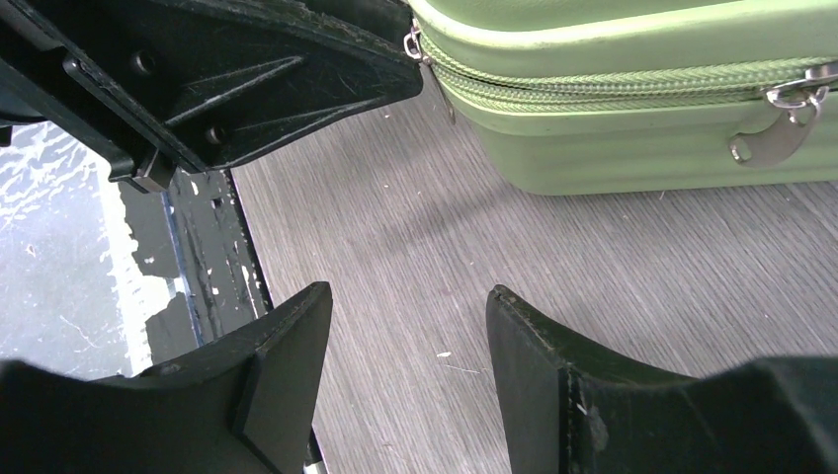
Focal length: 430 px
Prompt: Sharing only one half of the picture, right or left, which half would mostly show the luggage at (621,96)?
(A) right (B) left
Response: A

Prompt: Cutting the photo along a vertical line between the zip at (790,83) and the luggage at (621,96), which half, left or right, would the zip at (790,83) end up in?
(A) left (B) right
Response: B

Prompt: Select true or false: in the wrist camera view, the gripper is to the left of the zip at (790,83).
(A) true (B) false
Response: A

